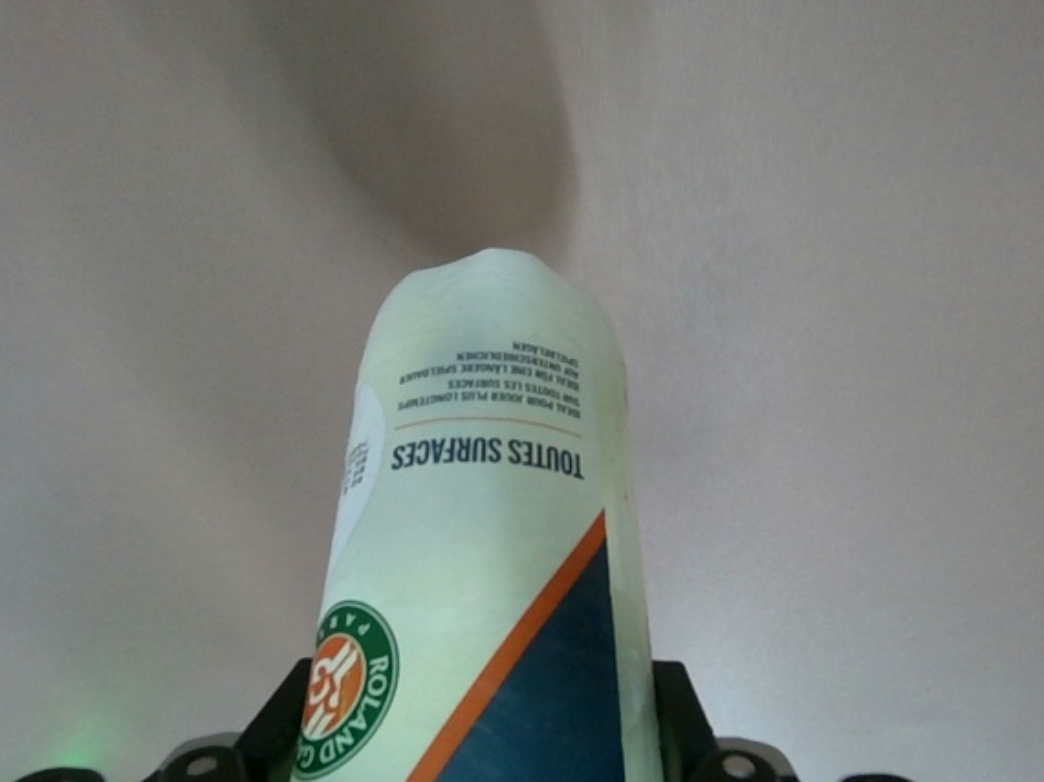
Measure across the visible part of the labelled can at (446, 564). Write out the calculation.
Actual span ≈ 6.0 cm
Edges: (330, 564), (640, 564)
Apparent span = 640 - 330 = 310 px
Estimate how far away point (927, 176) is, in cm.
22.8
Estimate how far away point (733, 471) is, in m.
0.317
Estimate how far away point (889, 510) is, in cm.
33.0
